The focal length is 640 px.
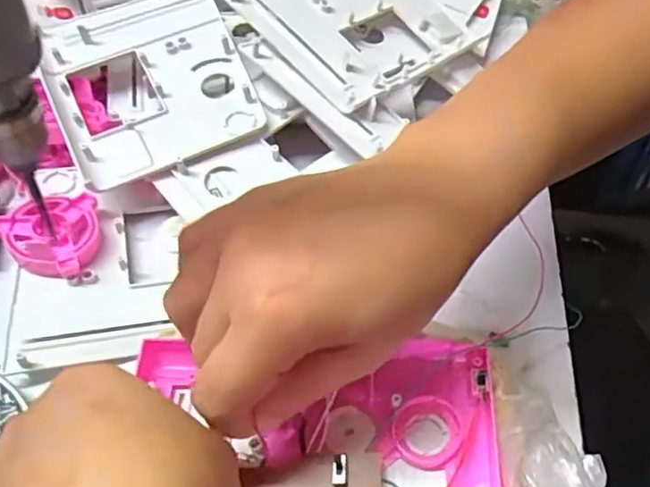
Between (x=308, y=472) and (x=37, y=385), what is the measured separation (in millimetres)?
159

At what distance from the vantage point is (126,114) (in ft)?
1.425

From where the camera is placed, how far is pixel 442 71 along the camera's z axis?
0.433m

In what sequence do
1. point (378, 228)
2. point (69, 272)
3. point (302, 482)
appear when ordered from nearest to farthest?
point (378, 228)
point (302, 482)
point (69, 272)

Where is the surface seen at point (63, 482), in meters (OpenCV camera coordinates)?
(-0.067, 0.062, 0.164)

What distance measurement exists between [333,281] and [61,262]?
210mm

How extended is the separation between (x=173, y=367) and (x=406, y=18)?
29.2 cm

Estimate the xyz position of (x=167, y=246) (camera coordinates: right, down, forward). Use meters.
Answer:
(-0.094, 0.003, 0.391)

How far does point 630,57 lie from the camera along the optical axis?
28.2cm

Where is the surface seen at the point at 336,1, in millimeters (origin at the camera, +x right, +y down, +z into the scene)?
(9, -159, 438)

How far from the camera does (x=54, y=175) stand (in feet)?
1.364

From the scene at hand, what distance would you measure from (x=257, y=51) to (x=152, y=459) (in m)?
0.294

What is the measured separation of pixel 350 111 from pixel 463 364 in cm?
17.0

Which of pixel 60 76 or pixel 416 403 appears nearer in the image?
pixel 416 403

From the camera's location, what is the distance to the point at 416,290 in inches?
8.62

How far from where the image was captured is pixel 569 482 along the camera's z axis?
25.7cm

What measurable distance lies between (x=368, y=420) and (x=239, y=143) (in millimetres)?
192

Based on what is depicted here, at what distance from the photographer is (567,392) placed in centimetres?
32.2

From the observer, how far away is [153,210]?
40.6cm

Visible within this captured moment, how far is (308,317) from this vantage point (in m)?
0.207

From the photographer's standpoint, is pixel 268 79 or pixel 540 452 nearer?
pixel 540 452

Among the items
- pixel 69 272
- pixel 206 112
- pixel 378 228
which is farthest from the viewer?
pixel 206 112

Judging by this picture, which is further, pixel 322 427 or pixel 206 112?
pixel 206 112
